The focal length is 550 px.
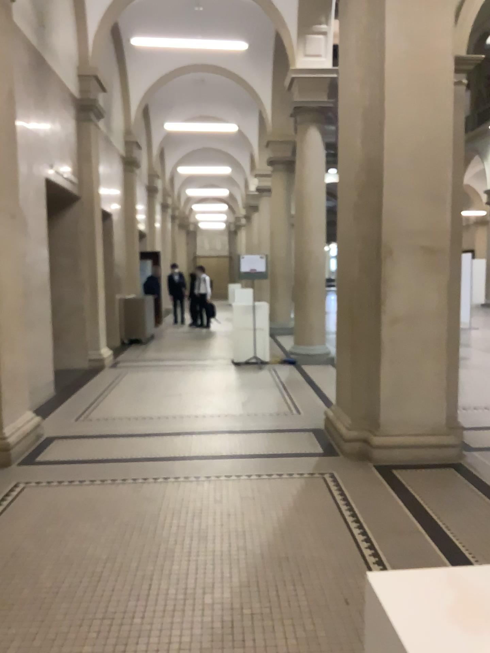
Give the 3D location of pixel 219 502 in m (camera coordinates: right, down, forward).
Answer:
(-0.16, 1.21, 3.63)

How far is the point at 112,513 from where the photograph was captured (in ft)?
11.4

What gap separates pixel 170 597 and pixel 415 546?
4.57 feet

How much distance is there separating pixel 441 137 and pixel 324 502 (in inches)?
115

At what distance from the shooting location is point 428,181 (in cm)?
430

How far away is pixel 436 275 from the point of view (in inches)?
172

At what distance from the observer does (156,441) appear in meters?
4.84

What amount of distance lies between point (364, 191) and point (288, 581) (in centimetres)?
304

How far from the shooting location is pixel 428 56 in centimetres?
419

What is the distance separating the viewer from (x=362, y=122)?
4.40 metres

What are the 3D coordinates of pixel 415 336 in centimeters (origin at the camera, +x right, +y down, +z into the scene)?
(137, 14, 436)

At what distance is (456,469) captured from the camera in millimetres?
4172

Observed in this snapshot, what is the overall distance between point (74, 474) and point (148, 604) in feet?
5.95

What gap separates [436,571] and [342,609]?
1.76 metres

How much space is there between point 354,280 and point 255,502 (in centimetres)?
200

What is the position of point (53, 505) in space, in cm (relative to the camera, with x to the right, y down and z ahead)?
(-125, 122, 361)

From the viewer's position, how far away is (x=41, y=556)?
2977mm

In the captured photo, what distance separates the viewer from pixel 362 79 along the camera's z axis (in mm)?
4367
